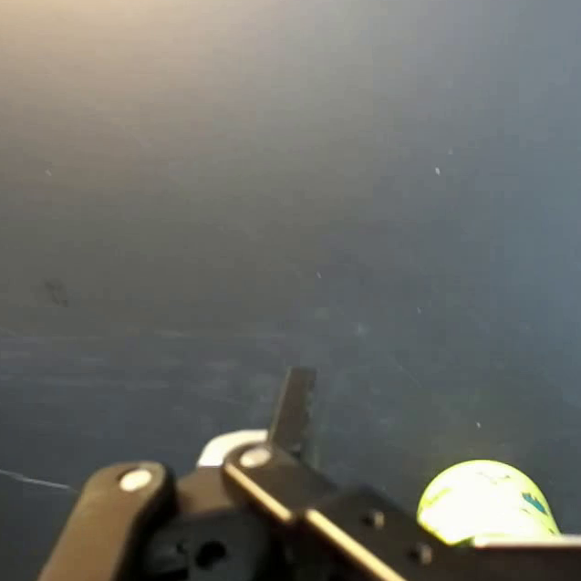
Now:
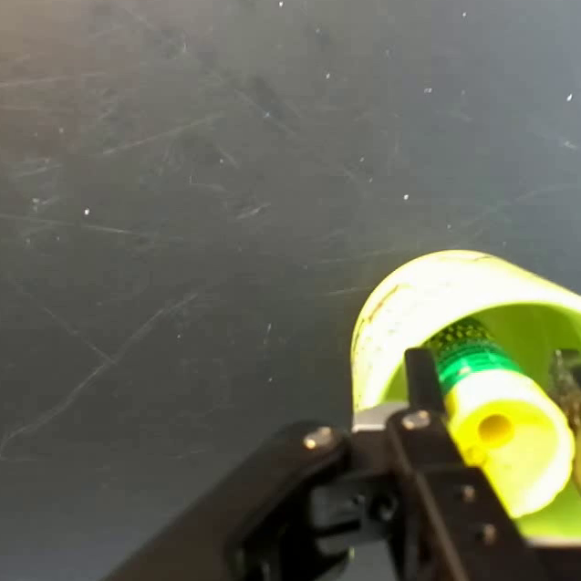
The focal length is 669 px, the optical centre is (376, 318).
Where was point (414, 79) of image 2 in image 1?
[497, 364]
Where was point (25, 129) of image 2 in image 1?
[269, 364]
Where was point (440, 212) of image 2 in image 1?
[504, 441]
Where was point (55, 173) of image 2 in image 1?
[281, 389]
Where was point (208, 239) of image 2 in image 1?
[361, 437]
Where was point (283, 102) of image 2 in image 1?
[417, 367]
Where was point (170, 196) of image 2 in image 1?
[343, 410]
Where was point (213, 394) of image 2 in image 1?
hidden
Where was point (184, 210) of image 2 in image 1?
[350, 419]
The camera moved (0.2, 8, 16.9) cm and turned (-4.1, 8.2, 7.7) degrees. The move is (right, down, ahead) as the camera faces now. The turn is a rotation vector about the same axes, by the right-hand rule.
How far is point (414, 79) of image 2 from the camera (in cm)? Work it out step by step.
In image 1: (497, 364)
Lens distortion: small
Without the rotation = (497, 364) rotated by (4.1, -8.2, -7.7) degrees = (402, 306)
Shift in y = 306 − 79 = 227 px
Pixels from centre = 306 − 318 = -12 px
Depth = (focal length × move down − pixels from centre × move ahead) ÷ shift = (669 × 8 − (-12) × 16.9) ÷ 227 = (5352 − (-202.8)) ÷ 227 = 5554.8 ÷ 227 = 24.5 cm
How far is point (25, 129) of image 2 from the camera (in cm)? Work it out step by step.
In image 1: (269, 364)
Lens distortion: small
Without the rotation = (269, 364) rotated by (4.1, -8.2, -7.7) degrees = (173, 338)
Shift in y = 338 − 129 = 209 px
Pixels from centre = 338 − 318 = 20 px
Depth = (focal length × move down − pixels from centre × move ahead) ÷ shift = (669 × 8 − 20 × 16.9) ÷ 209 = (5352 − 338) ÷ 209 = 5014 ÷ 209 = 24.0 cm
